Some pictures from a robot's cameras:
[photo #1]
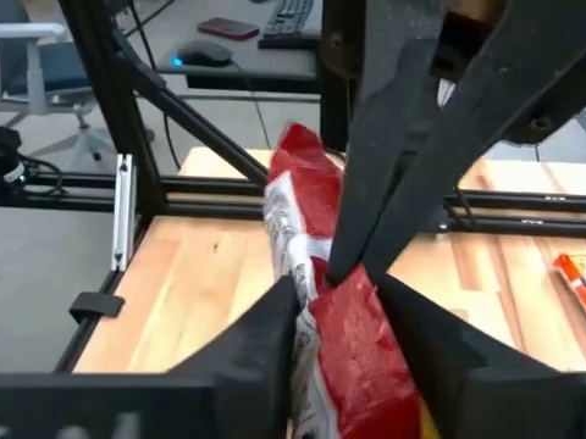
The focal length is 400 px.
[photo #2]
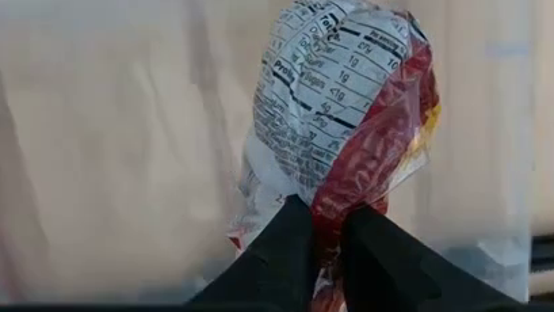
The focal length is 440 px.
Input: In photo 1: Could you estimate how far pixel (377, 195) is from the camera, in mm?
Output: Measured from the camera, pixel (377, 195) is 85 millimeters away.
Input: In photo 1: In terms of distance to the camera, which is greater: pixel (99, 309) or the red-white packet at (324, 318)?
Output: From the camera's viewpoint, the farther of pixel (99, 309) and the red-white packet at (324, 318) is pixel (99, 309).
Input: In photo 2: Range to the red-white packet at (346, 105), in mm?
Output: In camera coordinates, the red-white packet at (346, 105) has a depth of 102 millimeters.
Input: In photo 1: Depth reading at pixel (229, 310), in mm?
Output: Pixel (229, 310) sits 472 millimeters from the camera.
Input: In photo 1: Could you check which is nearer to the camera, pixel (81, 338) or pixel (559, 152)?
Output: Of pixel (81, 338) and pixel (559, 152), the lower depth value goes to pixel (81, 338).
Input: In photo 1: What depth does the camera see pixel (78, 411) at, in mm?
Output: The camera is separated from pixel (78, 411) by 36 millimeters.
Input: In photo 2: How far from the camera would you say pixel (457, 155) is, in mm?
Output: The scene depth at pixel (457, 155) is 327 millimeters.
